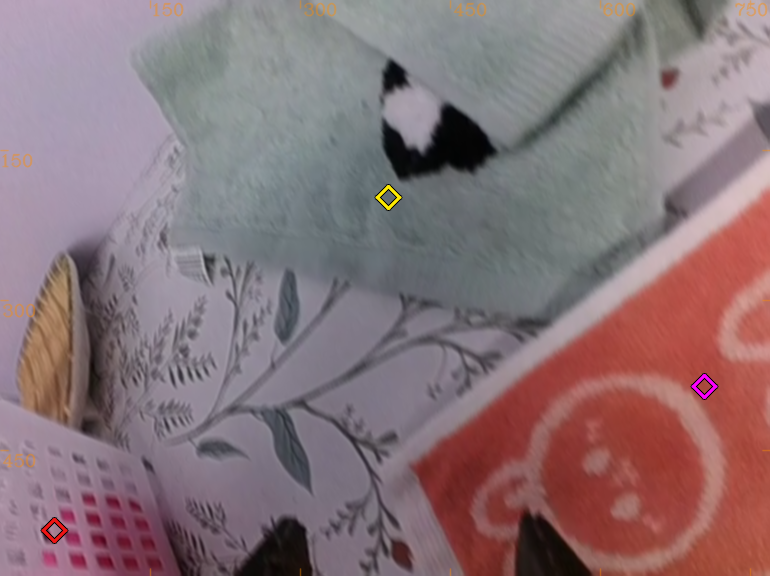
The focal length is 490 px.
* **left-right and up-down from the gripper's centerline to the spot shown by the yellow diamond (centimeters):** left 0.8, up 4.6
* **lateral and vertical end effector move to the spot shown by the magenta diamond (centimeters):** right 6.8, up 2.4
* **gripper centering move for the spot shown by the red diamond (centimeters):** left 14.1, down 6.0
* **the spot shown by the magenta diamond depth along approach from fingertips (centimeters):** 1.8
